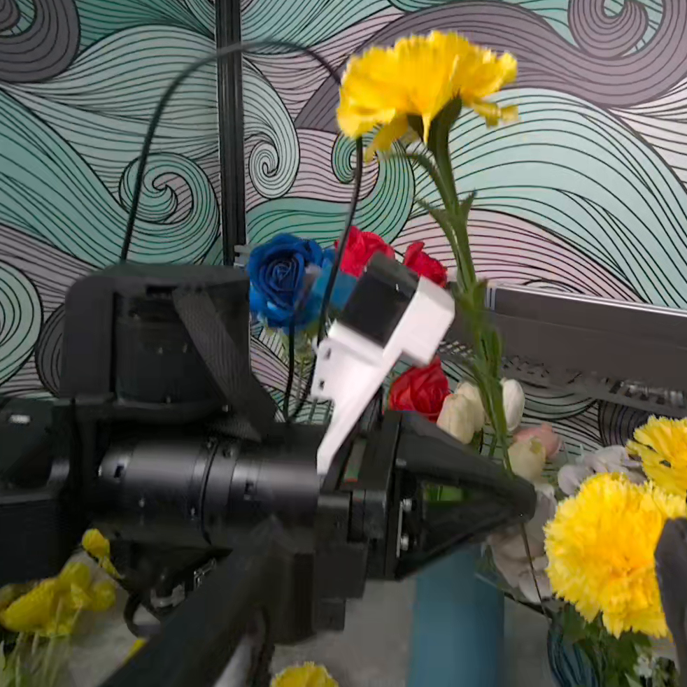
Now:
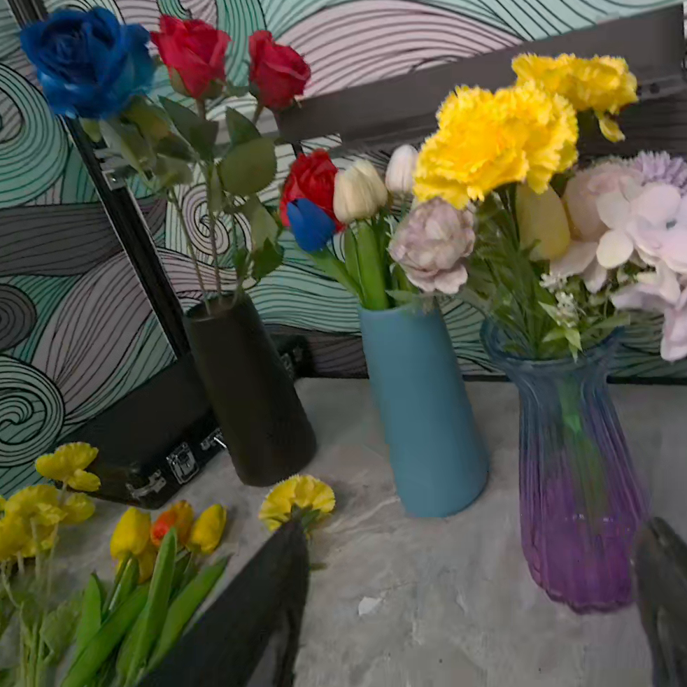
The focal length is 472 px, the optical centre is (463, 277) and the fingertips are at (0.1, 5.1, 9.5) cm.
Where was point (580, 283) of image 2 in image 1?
[669, 673]
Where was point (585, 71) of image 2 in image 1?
out of view
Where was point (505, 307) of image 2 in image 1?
[585, 644]
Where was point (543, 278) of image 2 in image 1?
[639, 663]
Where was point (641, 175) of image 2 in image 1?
out of view
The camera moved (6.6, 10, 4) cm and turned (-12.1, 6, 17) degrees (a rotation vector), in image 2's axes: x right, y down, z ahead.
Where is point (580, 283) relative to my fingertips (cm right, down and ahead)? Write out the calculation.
In image 1: (669, 673)
Lens distortion: small, but non-square pixels can throw off triangulation
Depth: about 26.3 cm
Right of the camera = (x - centre x) * depth / focal length = (580 - 463) * 26.3 / 472 = 6.5 cm
Down from the camera = (y - centre y) * depth / focal length = (283 - 277) * 26.3 / 472 = 0.3 cm
Offset = (right, down, depth) - fingertips = (6.5, 0.3, 26.3) - (0.1, 5.1, 9.5) = (6.4, -4.8, 16.8) cm
If I closed now, would that point be between the fingertips? no
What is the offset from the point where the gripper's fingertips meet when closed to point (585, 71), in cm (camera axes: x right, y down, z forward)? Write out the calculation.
In image 1: out of view, so can't triangulate
Depth: about 24.3 cm
Right of the camera: about 6.3 cm
Down from the camera: about -9.9 cm
Offset = (right, down, depth) - fingertips = (6.3, -9.9, 24.3) - (0.1, 5.1, 9.5) = (6.2, -15.0, 14.8) cm
If I closed now, would that point be between the fingertips? no
